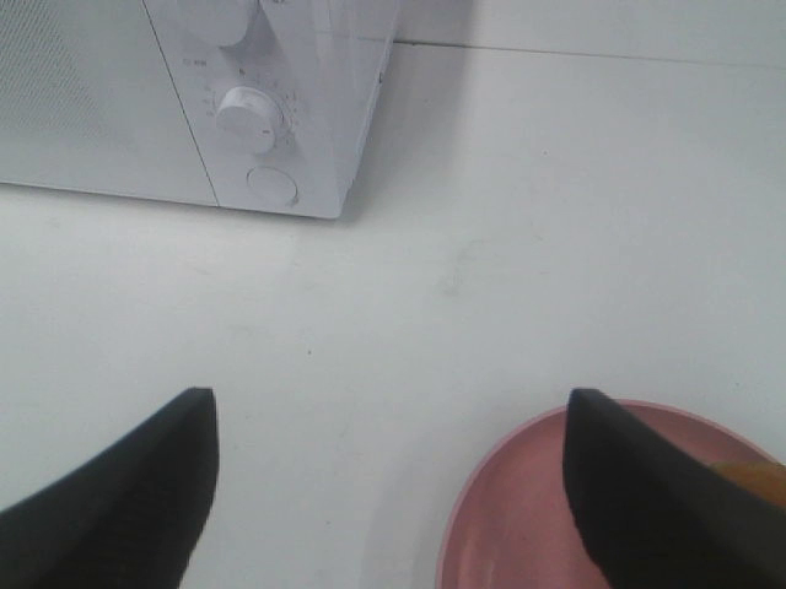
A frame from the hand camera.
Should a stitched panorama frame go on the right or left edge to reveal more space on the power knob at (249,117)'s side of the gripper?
left

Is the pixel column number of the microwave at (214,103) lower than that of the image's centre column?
yes

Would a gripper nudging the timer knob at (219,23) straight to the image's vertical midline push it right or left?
right

